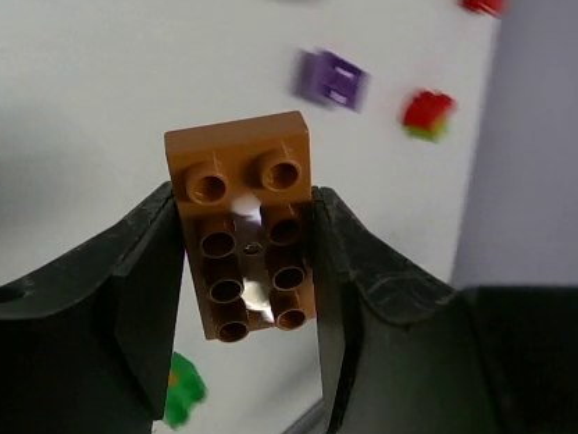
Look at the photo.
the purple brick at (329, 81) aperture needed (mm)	33
